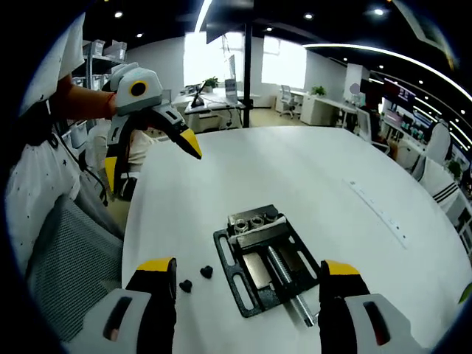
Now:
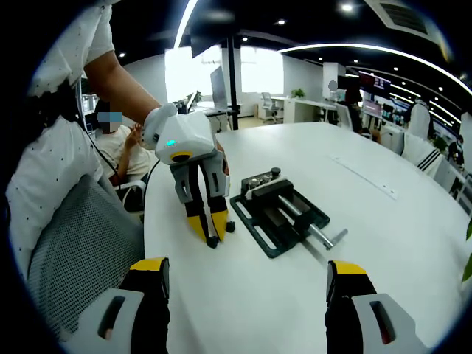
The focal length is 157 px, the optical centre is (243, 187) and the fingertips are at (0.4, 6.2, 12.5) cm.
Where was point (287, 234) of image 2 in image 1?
[267, 299]
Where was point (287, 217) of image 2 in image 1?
[275, 273]
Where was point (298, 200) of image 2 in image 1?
[292, 251]
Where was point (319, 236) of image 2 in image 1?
[303, 311]
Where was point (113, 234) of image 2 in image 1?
[90, 257]
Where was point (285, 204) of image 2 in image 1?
[274, 260]
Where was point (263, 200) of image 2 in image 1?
[249, 251]
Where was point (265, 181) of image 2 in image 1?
[257, 225]
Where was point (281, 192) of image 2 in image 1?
[272, 242]
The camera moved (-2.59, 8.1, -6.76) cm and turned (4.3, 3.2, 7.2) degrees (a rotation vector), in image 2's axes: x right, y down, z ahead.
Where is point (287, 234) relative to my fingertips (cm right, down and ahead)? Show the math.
In image 1: (267, 299)
Lens distortion: too large to triangulate
Depth ≈ 22.1 cm
Right of the camera ≈ 6.7 cm
Down from the camera ≈ 7.2 cm
Offset = (right, down, depth) − fingertips = (6.7, 7.2, 22.1) − (0.4, 6.2, 12.5) = (6.3, 1.0, 9.6) cm
Between the fingers? no
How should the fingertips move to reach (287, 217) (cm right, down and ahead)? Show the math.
In image 1: (275, 273)
Lens distortion: too large to triangulate
Depth ≈ 25.5 cm
Right of the camera ≈ 7.6 cm
Down from the camera ≈ 5.2 cm
Offset = (right, down, depth) − fingertips = (7.6, 5.2, 25.5) − (0.4, 6.2, 12.5) = (7.2, -1.0, 13.0) cm
Between the fingers? no
